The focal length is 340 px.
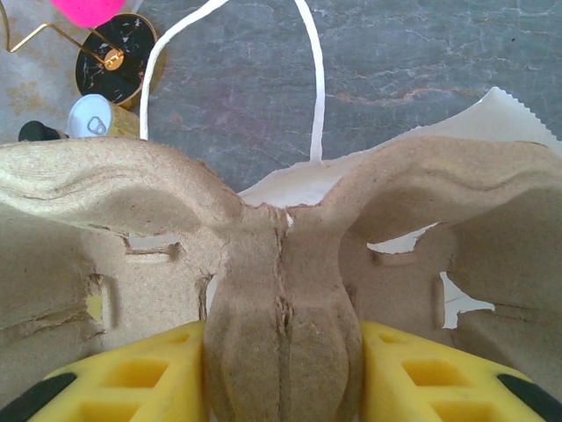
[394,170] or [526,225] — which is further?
[526,225]

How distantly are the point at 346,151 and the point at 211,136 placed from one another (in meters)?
0.186

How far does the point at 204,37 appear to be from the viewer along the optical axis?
1.632ft

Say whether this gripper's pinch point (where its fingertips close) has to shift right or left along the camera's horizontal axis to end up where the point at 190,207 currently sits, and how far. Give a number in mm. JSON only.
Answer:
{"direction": "left", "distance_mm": 20}

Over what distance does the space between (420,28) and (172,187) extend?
17.19 inches

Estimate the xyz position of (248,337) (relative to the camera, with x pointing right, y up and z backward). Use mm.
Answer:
(-7, -27, -71)

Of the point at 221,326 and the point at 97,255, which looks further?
the point at 97,255

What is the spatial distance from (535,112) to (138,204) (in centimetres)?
41.8

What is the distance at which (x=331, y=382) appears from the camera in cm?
7.2

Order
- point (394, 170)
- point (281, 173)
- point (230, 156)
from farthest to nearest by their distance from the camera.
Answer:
point (230, 156) > point (281, 173) > point (394, 170)

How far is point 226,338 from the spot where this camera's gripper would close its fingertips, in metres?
0.026

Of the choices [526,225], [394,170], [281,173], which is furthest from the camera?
[281,173]

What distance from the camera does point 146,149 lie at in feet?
0.228

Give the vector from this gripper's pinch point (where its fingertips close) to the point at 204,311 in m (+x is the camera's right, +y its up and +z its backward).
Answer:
(-0.025, 0.004, -0.010)

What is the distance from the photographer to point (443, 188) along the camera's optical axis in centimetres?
7.8

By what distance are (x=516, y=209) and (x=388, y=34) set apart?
0.391 m

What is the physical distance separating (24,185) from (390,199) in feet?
0.264

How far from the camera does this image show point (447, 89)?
38.7cm

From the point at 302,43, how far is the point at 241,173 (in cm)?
18.9

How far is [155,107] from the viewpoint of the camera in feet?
1.657

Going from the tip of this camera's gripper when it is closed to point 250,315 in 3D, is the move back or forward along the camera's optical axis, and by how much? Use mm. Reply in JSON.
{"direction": "back", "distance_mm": 22}

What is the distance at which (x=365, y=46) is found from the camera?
42.3 centimetres

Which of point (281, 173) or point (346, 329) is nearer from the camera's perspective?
point (346, 329)

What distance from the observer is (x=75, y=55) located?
0.574 meters

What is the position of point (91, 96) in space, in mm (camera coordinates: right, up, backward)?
(-261, 151, -461)

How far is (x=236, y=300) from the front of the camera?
0.072 m

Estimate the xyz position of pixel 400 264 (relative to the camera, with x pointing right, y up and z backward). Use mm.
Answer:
(36, -17, -105)
